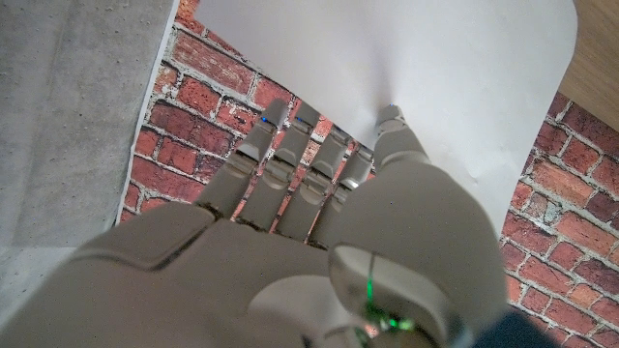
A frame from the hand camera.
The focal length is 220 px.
1. Range to the surface at (560, 126)?
approximately 50.7 centimeters
2. Please tell me the depth of the surface at (181, 38) as seen from the camera.
approximately 46.5 centimeters
3. depth of the surface at (517, 295)
approximately 58.9 centimeters
4. How far back is the surface at (168, 166) relative to the surface at (133, 64), as seen by the camera?
approximately 8.3 centimeters
5. Give the depth of the surface at (263, 77) relative to the camera.
approximately 48.3 centimeters
6. Find the depth of the surface at (145, 73).
approximately 46.2 centimeters
